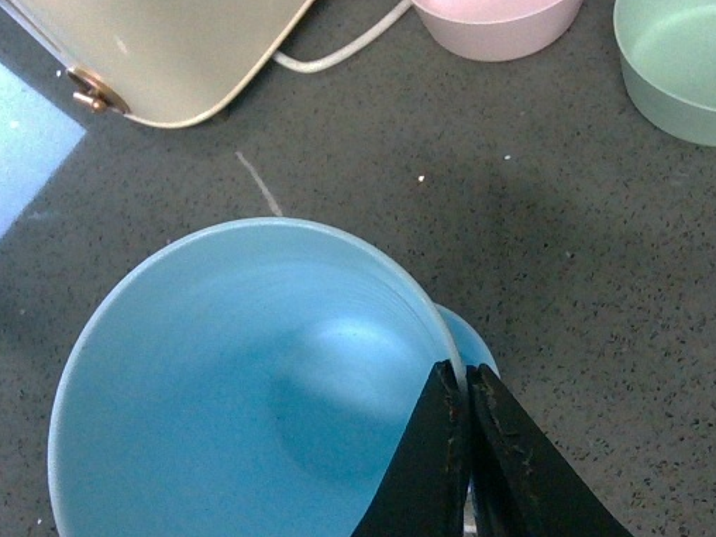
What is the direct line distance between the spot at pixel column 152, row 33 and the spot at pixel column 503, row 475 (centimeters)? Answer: approx. 31.5cm
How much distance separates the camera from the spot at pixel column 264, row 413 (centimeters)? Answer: approx. 16.5cm
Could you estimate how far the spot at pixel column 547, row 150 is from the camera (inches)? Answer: approx. 12.1in
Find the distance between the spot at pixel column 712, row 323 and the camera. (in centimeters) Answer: approx. 25.2cm
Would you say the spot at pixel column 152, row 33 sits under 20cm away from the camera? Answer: no
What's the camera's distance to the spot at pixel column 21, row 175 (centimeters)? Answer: approx. 42.6cm
